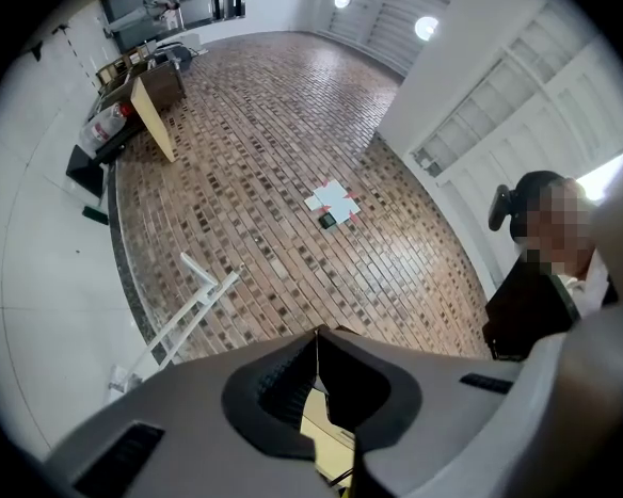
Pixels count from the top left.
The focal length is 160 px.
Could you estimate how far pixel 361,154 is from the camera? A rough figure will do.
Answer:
Looks like 124 cm.
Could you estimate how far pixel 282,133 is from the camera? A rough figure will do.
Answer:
Looks like 117 cm.
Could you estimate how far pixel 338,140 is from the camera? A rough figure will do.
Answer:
Looks like 124 cm.
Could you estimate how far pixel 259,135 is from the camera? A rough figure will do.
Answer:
Looks like 113 cm.
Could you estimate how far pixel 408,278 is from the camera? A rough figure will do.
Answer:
Looks like 101 cm.
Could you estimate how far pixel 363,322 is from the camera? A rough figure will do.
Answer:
Looks like 90 cm.
